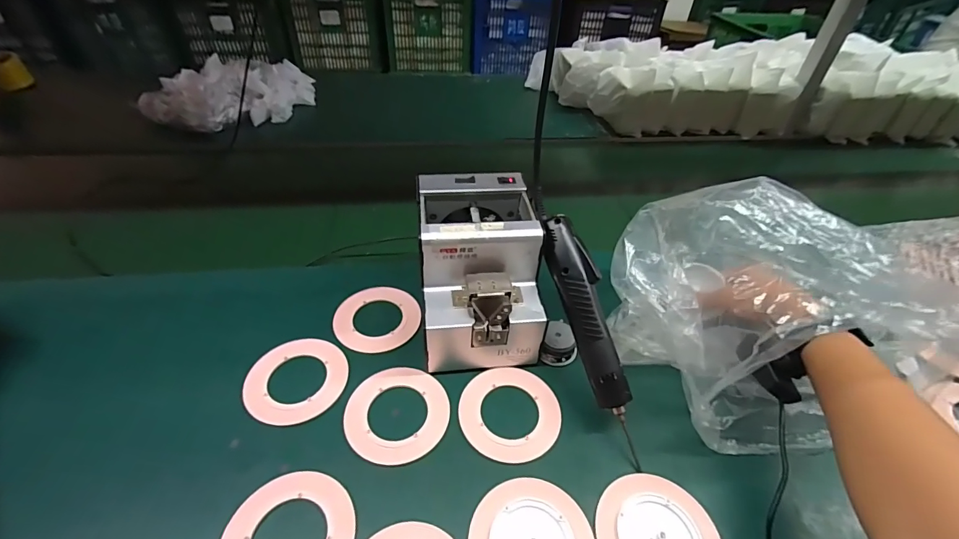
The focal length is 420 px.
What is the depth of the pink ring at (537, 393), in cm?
42.8
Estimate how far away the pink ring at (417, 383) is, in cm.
42.1
